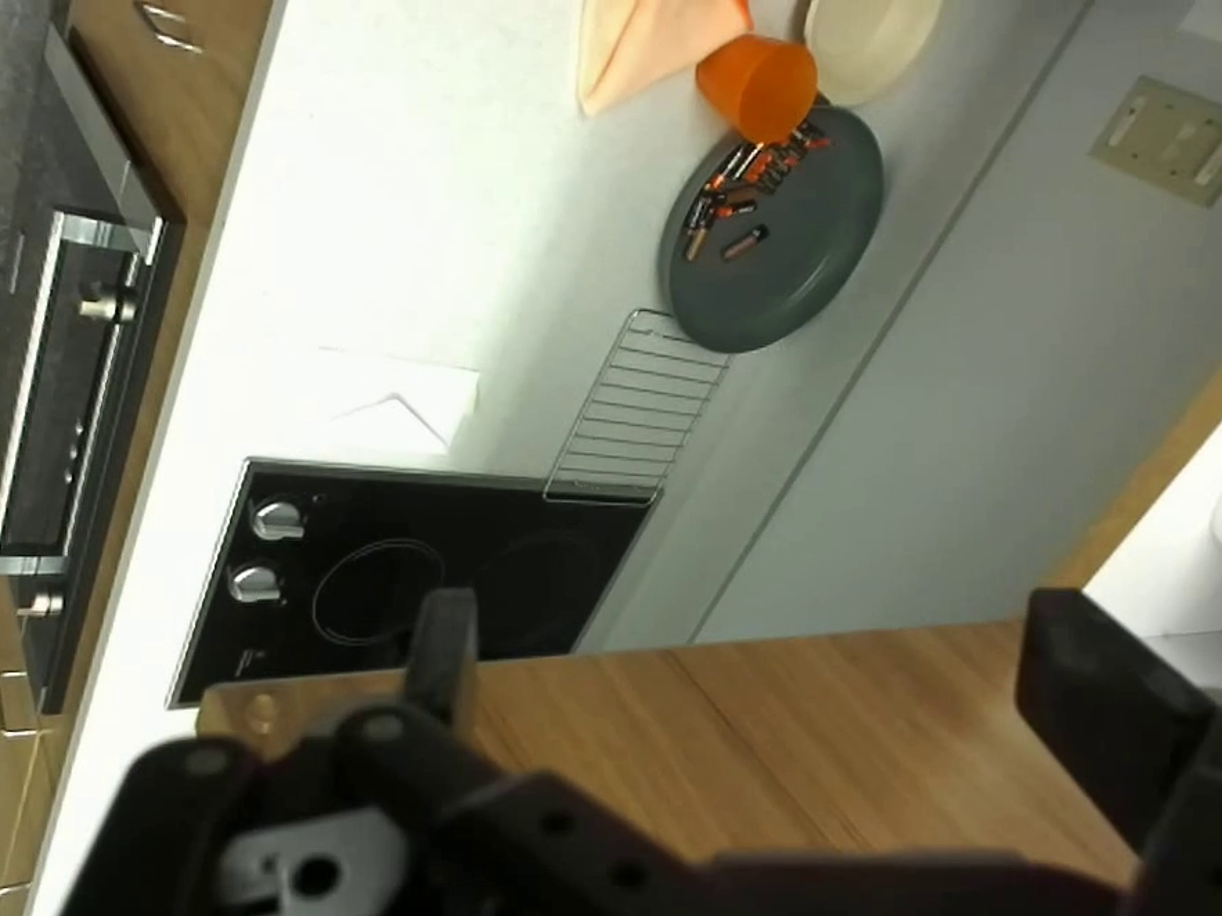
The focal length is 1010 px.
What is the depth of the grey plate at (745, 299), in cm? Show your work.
Real size ≈ 25.2 cm
Opposite edges: (677, 319), (868, 128)
Apparent size = √((868 - 677)² + (319 - 128)²) = 270 px
Depth = focal length · real size / apparent size = 1010 · 25.2 / 270 = 94.3 cm
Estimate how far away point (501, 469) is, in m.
1.02
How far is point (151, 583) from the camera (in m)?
0.91
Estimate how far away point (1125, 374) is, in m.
0.86
